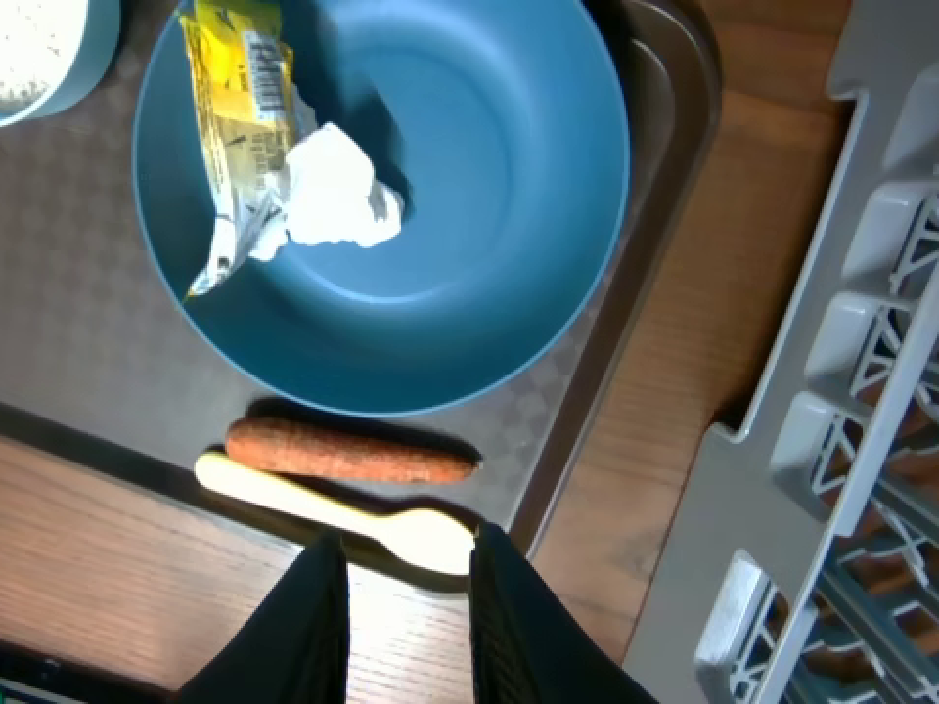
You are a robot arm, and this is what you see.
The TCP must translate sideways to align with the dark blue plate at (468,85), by 31 millimetres to the right.
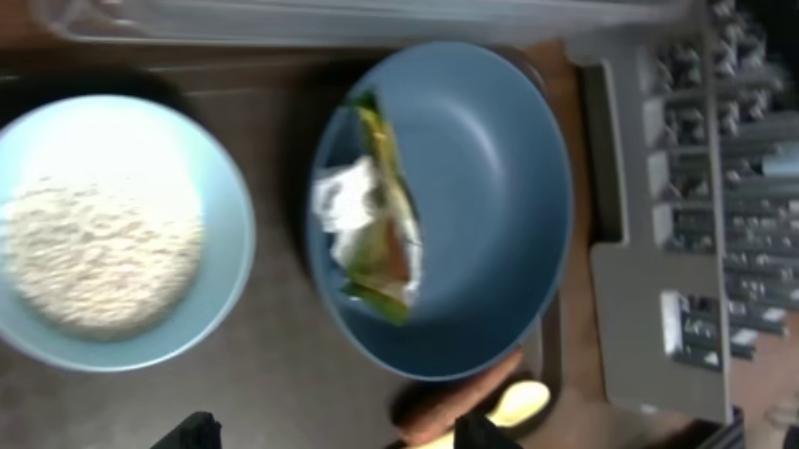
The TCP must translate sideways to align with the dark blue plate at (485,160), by 107 millimetres to the right.
